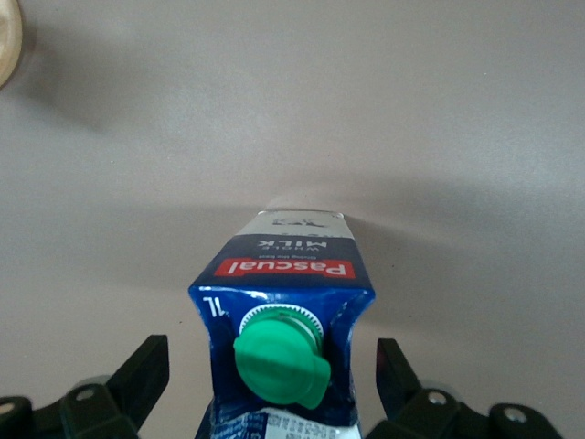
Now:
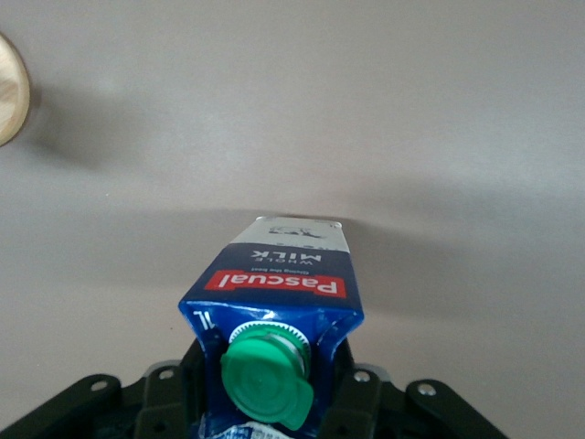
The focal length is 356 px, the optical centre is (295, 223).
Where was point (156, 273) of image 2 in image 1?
[165, 255]
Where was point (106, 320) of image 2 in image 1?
[105, 307]
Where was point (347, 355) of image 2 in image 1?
on the gripper
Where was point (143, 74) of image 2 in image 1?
[159, 15]
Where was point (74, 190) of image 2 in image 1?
[73, 153]
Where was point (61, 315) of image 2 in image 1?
[54, 299]
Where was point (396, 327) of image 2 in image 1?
[442, 332]
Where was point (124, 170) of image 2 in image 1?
[133, 132]
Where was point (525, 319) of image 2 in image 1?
out of view
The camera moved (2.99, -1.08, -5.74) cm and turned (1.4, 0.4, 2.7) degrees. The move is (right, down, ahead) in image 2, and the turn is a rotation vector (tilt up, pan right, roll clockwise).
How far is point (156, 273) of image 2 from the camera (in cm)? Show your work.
Match in image 1: (165, 255)
Lens distortion: small
With the camera's turn undone = (165, 255) rotated by (-1.4, -0.4, -2.7) degrees = (164, 270)
Disparity in x = 164 - 156 = 8 px, too small to triangulate
Depth by eye: about 38.7 cm
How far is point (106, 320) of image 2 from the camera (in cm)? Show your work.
Match in image 1: (105, 307)
Lens distortion: small
With the camera's turn undone = (105, 307) rotated by (-1.4, -0.4, -2.7) degrees = (105, 326)
Disparity in y = 326 - 320 = 6 px, too small to triangulate
Depth by eye: about 39.8 cm
